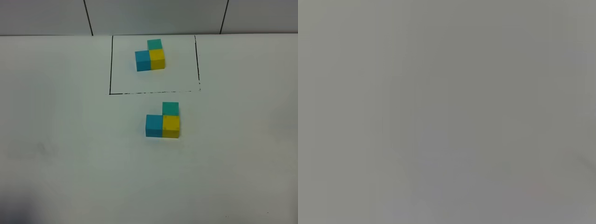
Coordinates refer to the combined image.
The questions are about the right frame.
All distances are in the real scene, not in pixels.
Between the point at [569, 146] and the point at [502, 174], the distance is 56 mm.
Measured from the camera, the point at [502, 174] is 409 mm away.
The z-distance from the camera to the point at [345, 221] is 421 mm.
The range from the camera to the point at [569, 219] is 382 mm.
